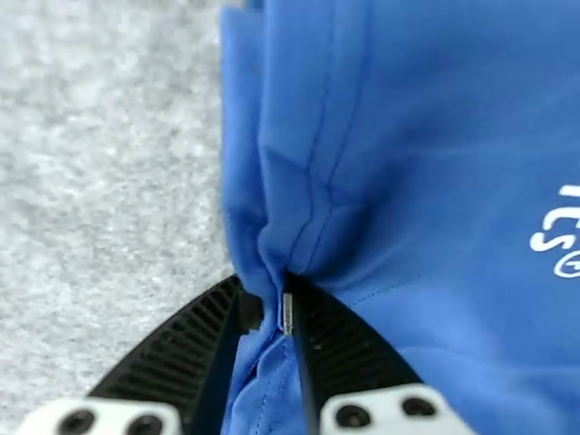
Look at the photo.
Q: I need to know which of the point at (99, 29) and the point at (317, 355) is farther from the camera.
A: The point at (317, 355)
Q: I need to know which of the point at (28, 50) and the point at (184, 318) is farther from the camera.
A: The point at (184, 318)
Q: I'd like the distance from the camera to the point at (73, 73). A rough figure will do.
A: 71 mm
Q: dist the point at (155, 106) to the point at (73, 73)? A rough figure will do.
A: 14 mm
Q: Straight-line distance, the point at (184, 318) to the point at (228, 162)? A rough figure will do.
A: 41 mm
Q: Find the distance between the point at (228, 162) and the camera. A rough figure will do.
A: 86 mm
